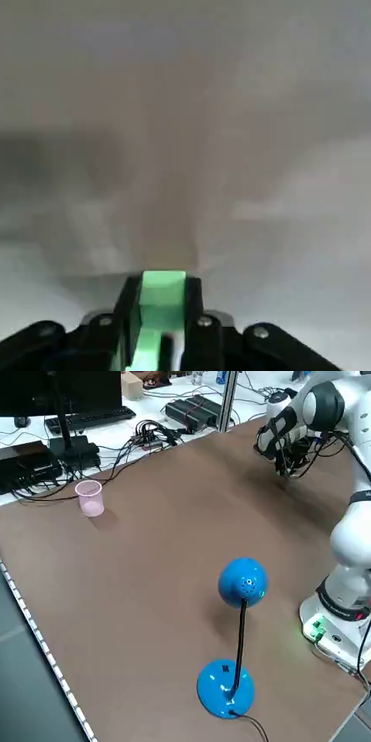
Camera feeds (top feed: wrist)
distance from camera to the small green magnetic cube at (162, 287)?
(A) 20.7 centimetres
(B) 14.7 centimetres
B
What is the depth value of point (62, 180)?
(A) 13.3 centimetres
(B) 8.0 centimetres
A
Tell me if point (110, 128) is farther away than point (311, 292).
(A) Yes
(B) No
B
